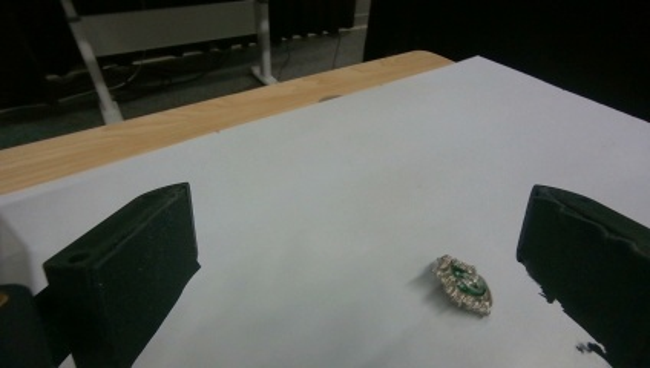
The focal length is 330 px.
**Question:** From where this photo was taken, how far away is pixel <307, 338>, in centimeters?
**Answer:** In this image, the depth of pixel <307, 338> is roughly 16.7 centimetres.

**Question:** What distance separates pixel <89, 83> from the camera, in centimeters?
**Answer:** The depth of pixel <89, 83> is 165.2 centimetres.

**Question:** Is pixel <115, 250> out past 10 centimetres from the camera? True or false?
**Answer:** false

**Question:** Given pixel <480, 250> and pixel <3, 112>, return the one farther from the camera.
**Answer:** Between pixel <480, 250> and pixel <3, 112>, the one lying at greater depth is pixel <3, 112>.

